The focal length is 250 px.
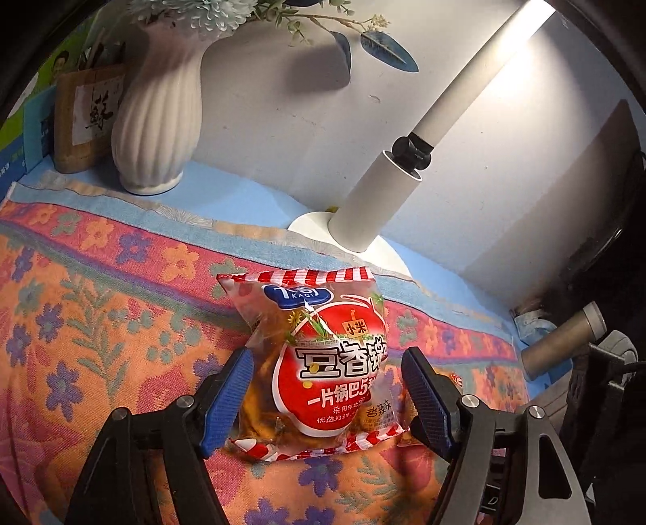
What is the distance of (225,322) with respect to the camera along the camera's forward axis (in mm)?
150

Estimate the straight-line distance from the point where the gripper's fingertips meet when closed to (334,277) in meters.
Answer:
0.041

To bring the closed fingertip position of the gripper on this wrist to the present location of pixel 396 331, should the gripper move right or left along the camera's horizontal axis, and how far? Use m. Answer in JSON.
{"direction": "right", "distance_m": 0.060}

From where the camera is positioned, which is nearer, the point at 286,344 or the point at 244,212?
the point at 286,344

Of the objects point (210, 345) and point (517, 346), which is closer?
point (210, 345)

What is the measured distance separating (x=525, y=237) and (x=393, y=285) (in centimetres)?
32.5

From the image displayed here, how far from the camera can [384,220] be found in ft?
0.756

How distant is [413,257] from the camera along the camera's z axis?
1.149 ft

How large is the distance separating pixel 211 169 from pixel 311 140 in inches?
4.90

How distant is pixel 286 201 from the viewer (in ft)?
0.928

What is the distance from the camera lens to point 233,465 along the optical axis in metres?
0.103

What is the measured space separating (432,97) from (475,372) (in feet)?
1.028

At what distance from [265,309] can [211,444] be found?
0.070m

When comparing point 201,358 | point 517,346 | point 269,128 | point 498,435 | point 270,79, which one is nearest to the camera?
point 498,435

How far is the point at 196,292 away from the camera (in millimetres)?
148

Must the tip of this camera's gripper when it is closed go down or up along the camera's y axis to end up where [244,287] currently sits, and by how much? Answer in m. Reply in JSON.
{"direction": "up", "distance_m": 0.034}

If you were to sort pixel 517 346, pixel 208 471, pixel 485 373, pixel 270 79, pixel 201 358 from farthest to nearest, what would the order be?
pixel 517 346 > pixel 485 373 > pixel 270 79 > pixel 201 358 > pixel 208 471

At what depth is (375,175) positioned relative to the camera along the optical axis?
200 mm

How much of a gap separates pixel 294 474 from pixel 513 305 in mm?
590

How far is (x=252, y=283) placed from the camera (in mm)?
120

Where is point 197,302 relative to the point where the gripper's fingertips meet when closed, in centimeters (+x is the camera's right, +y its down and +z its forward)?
(-8.2, -2.4, 1.5)

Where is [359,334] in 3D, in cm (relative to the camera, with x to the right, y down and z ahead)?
(1.8, 2.4, 12.1)

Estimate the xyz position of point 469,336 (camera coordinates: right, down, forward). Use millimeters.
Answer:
(183, 63, 272)

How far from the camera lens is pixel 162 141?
5.78 inches

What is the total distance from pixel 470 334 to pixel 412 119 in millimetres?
267

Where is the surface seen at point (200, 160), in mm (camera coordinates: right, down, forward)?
(-150, -153, 247)

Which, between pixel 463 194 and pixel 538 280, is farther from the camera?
pixel 538 280
